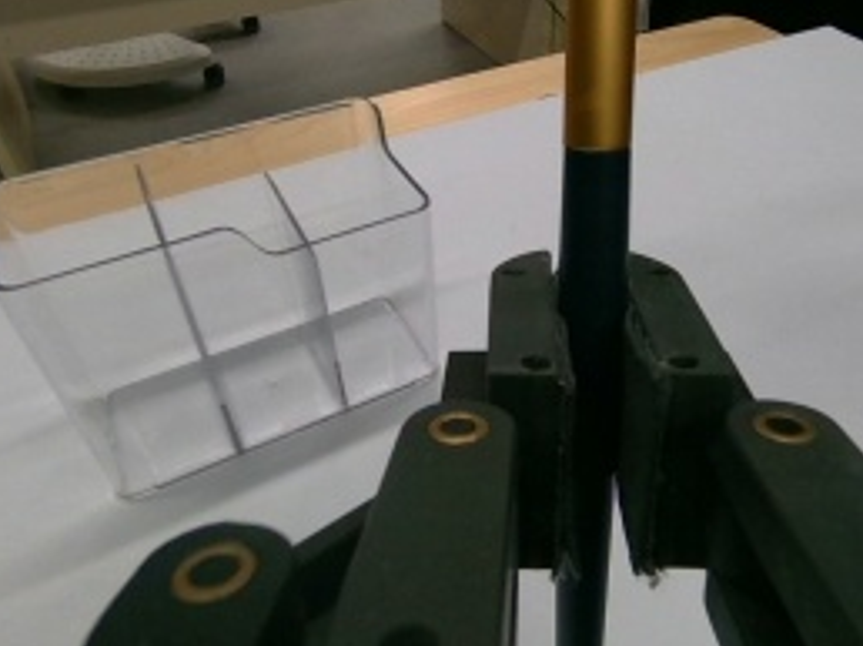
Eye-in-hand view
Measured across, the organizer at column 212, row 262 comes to 123 millimetres.
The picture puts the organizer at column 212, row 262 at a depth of 216 millimetres.
